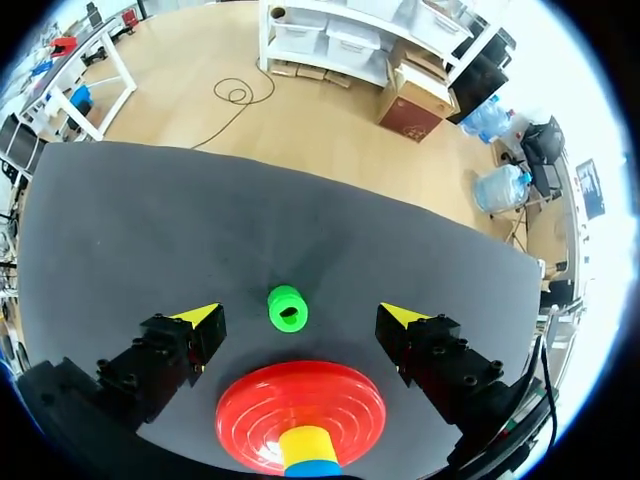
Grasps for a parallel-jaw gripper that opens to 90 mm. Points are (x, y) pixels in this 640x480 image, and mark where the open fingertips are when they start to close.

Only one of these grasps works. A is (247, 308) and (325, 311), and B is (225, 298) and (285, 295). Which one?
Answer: A

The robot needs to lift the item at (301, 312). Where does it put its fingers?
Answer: [[256, 303], [316, 306]]

